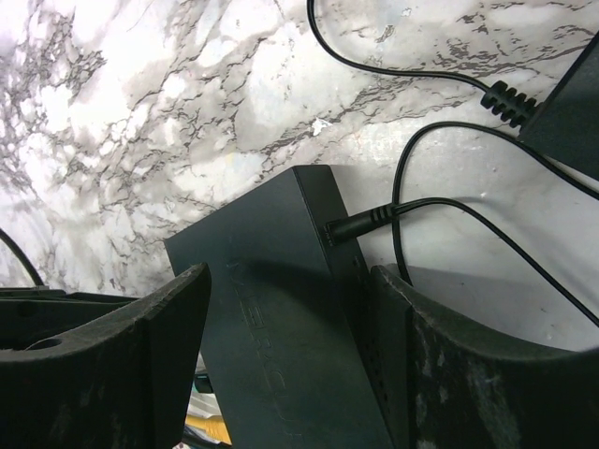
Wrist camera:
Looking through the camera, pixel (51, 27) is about 29.8 centimetres away.
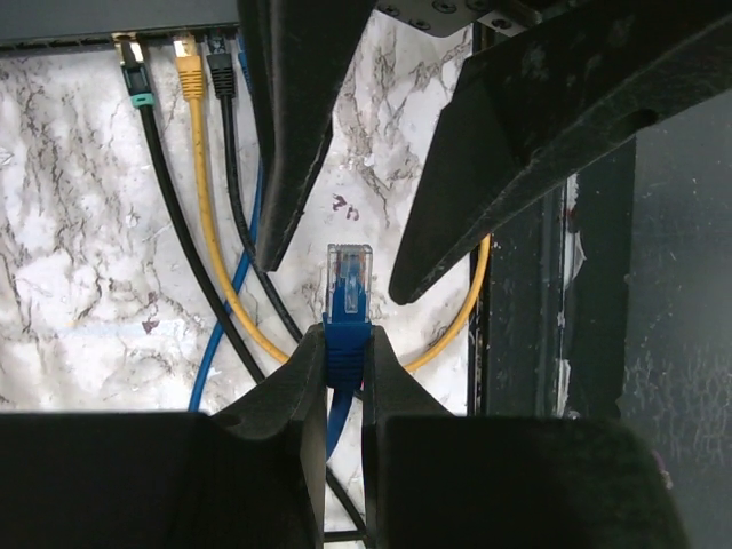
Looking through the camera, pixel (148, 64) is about 24.8 centimetres away.
